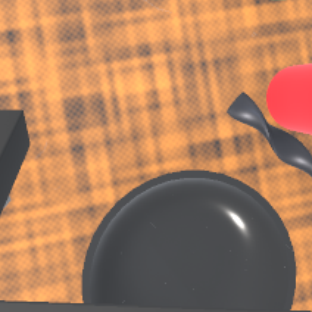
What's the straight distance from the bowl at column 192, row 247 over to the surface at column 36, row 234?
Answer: 2.6 in
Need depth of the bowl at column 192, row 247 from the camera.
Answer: About 8.1 in from the camera.
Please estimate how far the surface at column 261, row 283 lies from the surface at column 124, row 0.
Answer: Roughly 5.2 in.
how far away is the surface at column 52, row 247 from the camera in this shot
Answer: It's roughly 8.1 in from the lens.
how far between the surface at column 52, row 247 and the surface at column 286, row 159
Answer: It's about 4.1 in.
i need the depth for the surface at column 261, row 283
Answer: 8.1 in, roughly.
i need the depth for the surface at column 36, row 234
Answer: It's about 8.0 in away.
